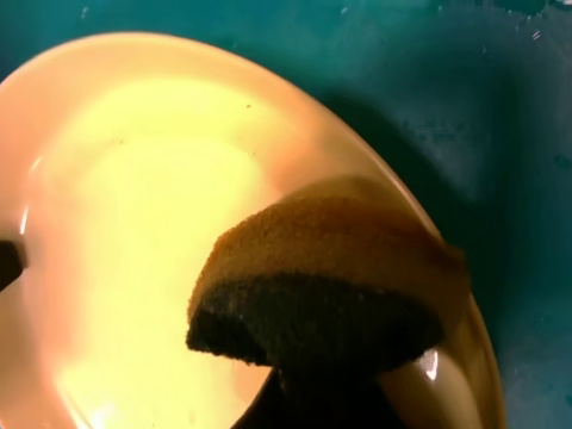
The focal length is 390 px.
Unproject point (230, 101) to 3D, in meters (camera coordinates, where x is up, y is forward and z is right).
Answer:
(0.030, 0.104, -0.014)

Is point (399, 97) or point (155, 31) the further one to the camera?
point (155, 31)

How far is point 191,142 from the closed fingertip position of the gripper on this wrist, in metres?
0.069

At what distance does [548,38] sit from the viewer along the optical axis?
74 millimetres

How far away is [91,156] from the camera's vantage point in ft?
0.444

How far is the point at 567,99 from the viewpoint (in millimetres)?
75

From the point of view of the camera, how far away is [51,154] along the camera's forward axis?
14.0 centimetres

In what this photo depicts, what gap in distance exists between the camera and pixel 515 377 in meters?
0.092

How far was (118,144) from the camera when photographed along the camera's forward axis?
129 millimetres

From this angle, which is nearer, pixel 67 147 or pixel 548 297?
pixel 548 297

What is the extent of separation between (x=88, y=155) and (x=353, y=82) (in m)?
0.093

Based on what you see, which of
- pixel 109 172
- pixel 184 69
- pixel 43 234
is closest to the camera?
pixel 184 69

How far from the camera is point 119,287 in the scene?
145mm

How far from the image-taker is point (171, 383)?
0.145m

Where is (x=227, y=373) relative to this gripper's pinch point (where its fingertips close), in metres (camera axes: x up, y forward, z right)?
(-0.019, 0.037, -0.028)

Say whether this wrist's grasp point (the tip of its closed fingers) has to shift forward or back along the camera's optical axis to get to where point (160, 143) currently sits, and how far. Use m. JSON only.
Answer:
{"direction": "forward", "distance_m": 0.027}

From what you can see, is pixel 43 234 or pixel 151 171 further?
pixel 43 234

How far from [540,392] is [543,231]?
41 mm

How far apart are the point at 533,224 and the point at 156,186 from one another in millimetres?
107

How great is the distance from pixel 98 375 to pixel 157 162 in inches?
3.79

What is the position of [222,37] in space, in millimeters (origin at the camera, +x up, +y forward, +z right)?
(48, 107, -17)

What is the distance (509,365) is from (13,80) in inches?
6.13

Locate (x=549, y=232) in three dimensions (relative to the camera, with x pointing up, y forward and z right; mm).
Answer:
(-4, 82, 60)

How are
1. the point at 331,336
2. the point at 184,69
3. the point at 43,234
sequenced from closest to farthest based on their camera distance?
the point at 331,336 < the point at 184,69 < the point at 43,234

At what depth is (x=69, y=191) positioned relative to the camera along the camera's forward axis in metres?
0.144

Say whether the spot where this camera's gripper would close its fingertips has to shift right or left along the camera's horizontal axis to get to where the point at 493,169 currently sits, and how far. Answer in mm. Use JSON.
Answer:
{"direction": "right", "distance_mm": 39}
